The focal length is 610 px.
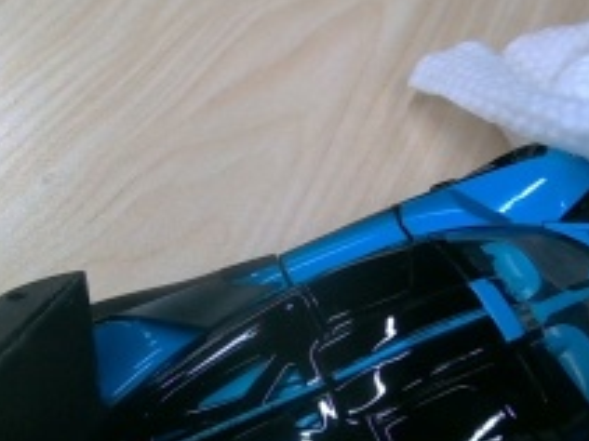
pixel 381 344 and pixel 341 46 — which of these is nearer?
pixel 381 344

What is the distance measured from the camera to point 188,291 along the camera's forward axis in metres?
0.096

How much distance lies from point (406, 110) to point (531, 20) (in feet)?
0.192

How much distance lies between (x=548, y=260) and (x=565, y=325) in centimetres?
1.8

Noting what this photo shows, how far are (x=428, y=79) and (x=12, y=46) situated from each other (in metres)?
0.124

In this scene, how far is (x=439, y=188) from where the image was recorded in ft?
0.404

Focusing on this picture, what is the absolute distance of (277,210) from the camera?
15.0 cm

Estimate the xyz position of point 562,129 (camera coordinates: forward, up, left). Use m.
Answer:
(0.123, 0.018, -0.054)

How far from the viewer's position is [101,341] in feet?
0.290

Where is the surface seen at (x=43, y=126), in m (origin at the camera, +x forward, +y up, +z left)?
(0.168, 0.025, 0.068)

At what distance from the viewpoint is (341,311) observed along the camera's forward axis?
96 mm

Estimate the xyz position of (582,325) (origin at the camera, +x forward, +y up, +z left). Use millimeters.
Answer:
(88, -16, -43)

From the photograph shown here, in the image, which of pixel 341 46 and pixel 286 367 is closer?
pixel 286 367

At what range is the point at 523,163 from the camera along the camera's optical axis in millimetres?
124

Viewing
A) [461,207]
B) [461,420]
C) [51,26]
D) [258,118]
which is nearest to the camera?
[461,420]

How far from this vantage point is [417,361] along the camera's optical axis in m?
0.089

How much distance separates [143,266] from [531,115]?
0.303ft

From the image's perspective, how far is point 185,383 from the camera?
0.278 feet

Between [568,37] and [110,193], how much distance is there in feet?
0.386

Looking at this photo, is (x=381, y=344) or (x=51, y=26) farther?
(x=51, y=26)

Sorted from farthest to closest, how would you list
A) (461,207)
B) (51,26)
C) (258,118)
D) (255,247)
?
(51,26) > (258,118) > (255,247) > (461,207)

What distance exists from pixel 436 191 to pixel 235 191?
0.177 ft

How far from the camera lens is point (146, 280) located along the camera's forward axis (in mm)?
139
